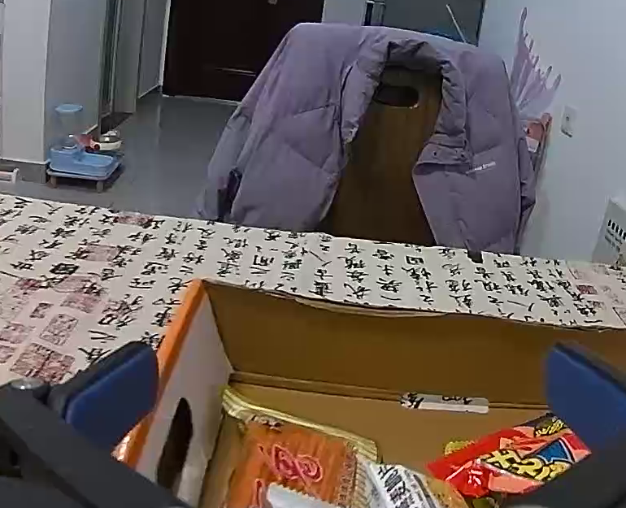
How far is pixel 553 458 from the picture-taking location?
26.6cm

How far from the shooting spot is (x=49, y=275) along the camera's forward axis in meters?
0.466

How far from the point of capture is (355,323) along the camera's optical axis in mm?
361

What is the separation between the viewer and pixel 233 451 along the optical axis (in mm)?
321

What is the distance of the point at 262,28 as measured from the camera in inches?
172.98

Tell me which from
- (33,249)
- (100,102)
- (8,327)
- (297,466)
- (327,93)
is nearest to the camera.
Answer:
(297,466)

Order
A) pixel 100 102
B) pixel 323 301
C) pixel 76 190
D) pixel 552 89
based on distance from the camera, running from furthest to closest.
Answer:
pixel 100 102 > pixel 76 190 > pixel 552 89 > pixel 323 301

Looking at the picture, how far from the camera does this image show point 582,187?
1.665 meters

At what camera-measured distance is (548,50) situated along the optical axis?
1962 millimetres

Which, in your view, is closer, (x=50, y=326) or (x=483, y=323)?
(x=483, y=323)

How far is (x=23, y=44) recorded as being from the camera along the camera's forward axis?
234.4 cm

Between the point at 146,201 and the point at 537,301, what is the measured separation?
7.318 feet

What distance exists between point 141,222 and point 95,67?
287.4 cm

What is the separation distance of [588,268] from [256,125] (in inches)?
27.24

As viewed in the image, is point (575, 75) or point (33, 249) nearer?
point (33, 249)

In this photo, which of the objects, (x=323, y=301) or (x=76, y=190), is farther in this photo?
(x=76, y=190)

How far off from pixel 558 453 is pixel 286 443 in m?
0.135

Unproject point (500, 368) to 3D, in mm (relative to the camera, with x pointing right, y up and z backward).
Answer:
(118, -74, -370)

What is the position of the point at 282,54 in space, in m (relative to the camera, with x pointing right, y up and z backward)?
(-0.061, 0.381, -1.119)

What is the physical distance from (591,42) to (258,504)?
5.888 ft

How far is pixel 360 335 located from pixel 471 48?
904 millimetres

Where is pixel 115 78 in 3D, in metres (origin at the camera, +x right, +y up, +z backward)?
(-1.262, 1.081, -3.582)

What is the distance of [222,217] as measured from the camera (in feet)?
3.919
